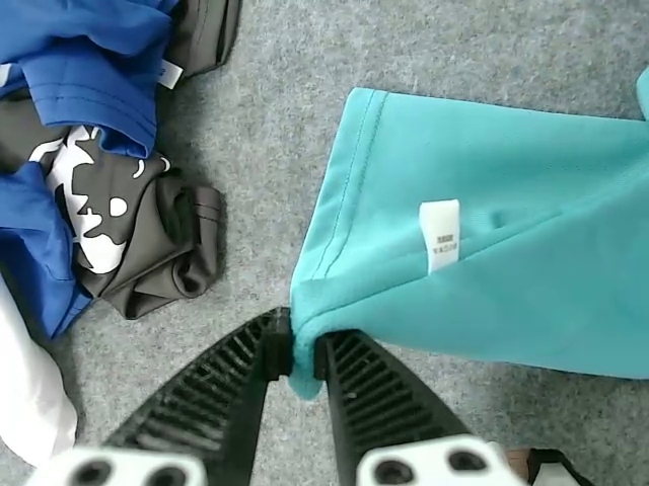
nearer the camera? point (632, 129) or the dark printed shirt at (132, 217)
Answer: point (632, 129)
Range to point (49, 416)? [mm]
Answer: 275 millimeters
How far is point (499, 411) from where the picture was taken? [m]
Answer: 0.229 meters
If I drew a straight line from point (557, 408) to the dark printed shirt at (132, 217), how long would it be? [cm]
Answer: 23.4 centimeters
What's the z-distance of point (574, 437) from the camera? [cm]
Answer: 22.1 centimeters
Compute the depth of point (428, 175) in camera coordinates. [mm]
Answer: 214 millimeters
